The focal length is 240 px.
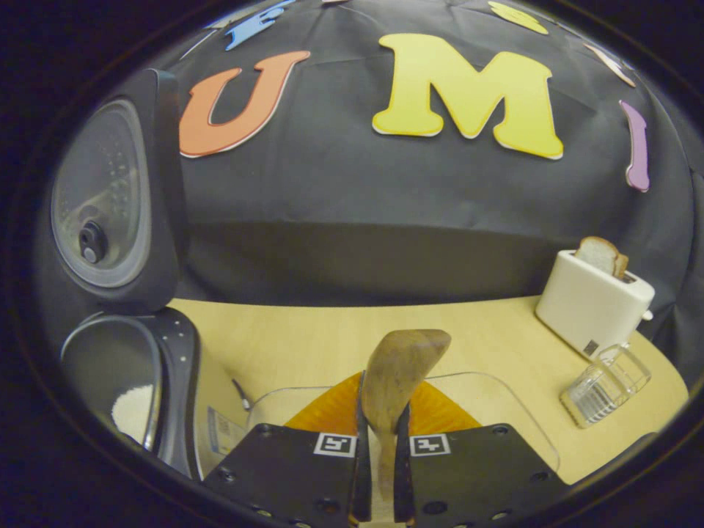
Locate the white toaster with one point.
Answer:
[593, 303]

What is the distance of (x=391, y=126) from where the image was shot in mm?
346

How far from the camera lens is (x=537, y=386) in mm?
231

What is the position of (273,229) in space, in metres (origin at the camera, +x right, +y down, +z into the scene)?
(-0.147, -0.076, 0.433)

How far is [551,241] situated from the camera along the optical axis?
0.357 m

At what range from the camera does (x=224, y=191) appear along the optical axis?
0.412 metres

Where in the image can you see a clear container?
(493, 411)

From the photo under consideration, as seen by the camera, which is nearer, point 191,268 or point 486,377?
point 486,377

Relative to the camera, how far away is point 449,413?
7.9 cm

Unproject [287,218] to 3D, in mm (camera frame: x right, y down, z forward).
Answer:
(-117, -94, 420)

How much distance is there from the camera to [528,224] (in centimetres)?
35.5

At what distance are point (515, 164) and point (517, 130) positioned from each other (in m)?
0.081

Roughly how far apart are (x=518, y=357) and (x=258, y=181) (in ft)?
1.874

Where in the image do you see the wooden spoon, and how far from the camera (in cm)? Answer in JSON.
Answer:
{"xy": [397, 375], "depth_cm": 8.9}

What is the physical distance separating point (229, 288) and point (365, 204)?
0.374 meters

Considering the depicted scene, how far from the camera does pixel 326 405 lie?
9.5 cm

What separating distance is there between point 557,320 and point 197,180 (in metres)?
0.793

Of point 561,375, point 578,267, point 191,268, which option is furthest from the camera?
point 191,268

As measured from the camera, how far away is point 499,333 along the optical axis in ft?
1.183

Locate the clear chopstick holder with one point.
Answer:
(605, 385)

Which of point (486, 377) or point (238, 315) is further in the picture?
point (238, 315)
